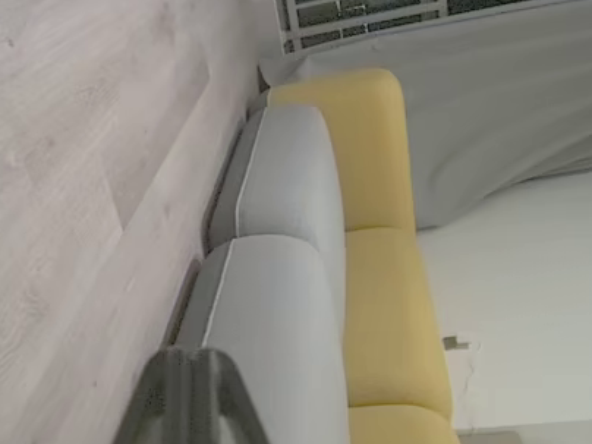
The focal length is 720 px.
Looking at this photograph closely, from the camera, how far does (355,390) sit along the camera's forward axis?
2229 millimetres

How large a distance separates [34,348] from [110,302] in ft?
1.08

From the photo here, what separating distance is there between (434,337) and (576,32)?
82.38 inches

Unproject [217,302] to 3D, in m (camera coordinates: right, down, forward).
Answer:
(-0.188, 0.187, 1.661)

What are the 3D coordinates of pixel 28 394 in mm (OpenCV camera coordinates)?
(-379, 243, 960)

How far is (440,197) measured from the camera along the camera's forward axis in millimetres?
3876

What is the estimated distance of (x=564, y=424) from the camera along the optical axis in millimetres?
2473

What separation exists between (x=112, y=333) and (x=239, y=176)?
1.11 meters

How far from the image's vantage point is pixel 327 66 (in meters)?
3.86

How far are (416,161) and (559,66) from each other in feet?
2.78

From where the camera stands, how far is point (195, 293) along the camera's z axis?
68.02 inches

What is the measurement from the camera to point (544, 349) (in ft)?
9.32

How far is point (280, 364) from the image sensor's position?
1.42 meters

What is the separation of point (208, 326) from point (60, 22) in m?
0.70

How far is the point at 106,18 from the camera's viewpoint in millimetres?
1528

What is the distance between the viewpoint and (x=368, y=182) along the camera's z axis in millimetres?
3194

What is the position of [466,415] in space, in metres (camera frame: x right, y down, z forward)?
(0.589, 0.678, 2.543)
